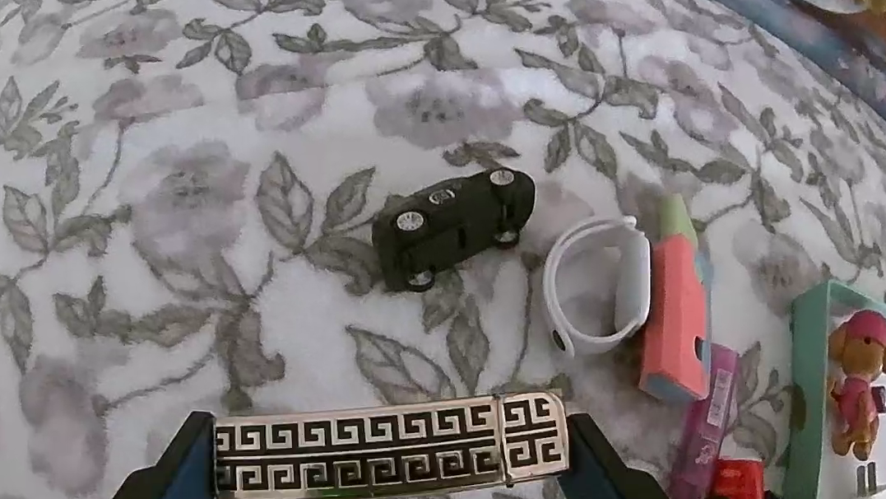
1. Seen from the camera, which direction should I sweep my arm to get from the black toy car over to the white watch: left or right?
right
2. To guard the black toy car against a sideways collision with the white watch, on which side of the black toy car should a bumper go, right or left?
right
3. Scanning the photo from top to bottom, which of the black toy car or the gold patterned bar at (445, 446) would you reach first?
the black toy car
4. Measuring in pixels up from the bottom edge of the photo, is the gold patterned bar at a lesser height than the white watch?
yes
